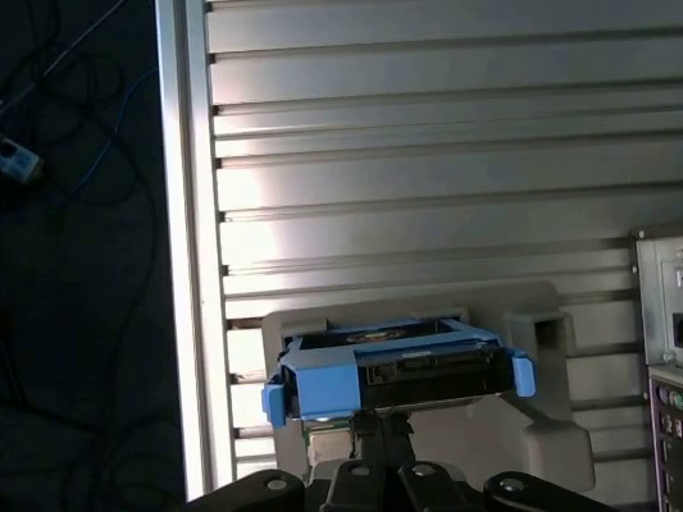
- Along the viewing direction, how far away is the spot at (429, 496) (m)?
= 0.103
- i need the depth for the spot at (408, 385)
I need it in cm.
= 21.9
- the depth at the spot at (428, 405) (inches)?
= 8.7
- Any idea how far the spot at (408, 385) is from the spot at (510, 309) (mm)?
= 180
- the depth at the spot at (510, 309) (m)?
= 0.371
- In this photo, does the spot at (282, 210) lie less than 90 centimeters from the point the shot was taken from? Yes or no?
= Yes
